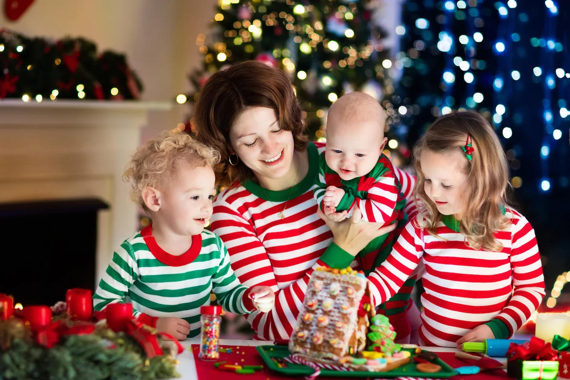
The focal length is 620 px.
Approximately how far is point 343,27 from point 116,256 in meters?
2.31

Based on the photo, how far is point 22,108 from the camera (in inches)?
125

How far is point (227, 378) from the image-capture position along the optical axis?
129 centimetres

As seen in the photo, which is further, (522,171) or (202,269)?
(522,171)

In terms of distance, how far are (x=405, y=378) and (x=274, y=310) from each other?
58 centimetres

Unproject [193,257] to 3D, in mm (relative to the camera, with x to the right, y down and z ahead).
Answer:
(-247, 182, 1659)

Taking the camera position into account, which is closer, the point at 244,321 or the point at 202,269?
the point at 202,269

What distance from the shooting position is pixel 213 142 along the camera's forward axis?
1829 mm

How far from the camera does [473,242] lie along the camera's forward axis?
1.62 meters

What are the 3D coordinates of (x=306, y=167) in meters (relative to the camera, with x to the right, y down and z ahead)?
(0.07, -0.07, 1.97)

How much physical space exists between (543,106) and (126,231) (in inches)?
107

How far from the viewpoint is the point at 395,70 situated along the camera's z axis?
426cm

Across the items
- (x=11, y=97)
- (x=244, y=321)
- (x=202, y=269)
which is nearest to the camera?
(x=202, y=269)

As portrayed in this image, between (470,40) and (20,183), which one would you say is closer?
(20,183)

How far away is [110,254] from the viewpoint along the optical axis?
371 centimetres

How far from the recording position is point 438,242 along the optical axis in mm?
1679

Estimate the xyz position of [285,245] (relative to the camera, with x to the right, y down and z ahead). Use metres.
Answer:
(0.00, 0.17, 1.87)

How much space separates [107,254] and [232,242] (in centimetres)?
206

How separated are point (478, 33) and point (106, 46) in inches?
97.6

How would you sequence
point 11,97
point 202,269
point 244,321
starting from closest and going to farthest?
point 202,269
point 11,97
point 244,321

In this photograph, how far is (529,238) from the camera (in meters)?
1.65

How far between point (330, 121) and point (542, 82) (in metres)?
2.60

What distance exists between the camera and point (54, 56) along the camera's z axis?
10.5 feet
